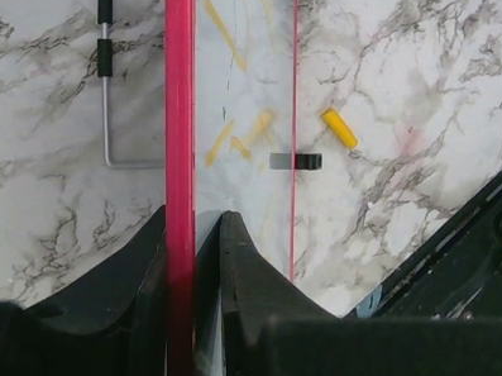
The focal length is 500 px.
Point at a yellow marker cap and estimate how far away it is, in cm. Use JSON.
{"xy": [331, 118], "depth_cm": 42.5}
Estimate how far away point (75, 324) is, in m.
0.07
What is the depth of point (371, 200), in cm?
45.8
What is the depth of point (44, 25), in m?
0.33
